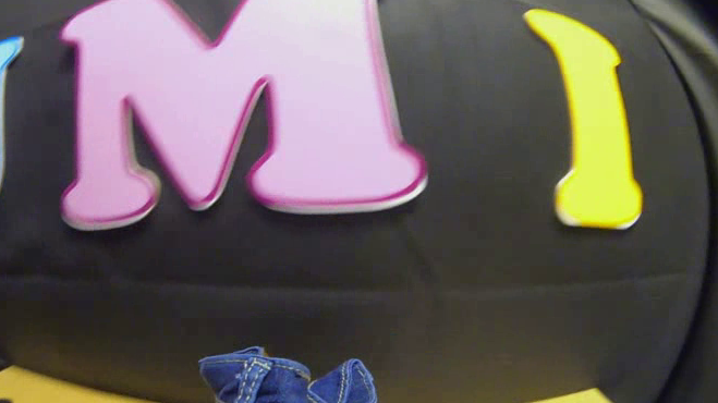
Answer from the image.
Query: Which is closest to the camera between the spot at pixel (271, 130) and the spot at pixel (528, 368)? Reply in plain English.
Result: Looks like the spot at pixel (271, 130).
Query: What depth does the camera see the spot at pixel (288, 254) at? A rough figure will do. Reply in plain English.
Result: 288 millimeters.
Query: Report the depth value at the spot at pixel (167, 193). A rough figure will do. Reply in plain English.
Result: The camera is 262 millimeters from the spot at pixel (167, 193).
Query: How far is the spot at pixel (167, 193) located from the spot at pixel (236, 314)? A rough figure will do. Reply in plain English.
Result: Estimated: 143 millimeters.
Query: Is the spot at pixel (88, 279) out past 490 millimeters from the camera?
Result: No
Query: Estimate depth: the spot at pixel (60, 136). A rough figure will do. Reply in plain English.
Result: The depth is 234 millimeters.
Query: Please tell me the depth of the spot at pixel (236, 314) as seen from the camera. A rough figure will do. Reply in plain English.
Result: Somewhere near 294 millimeters.
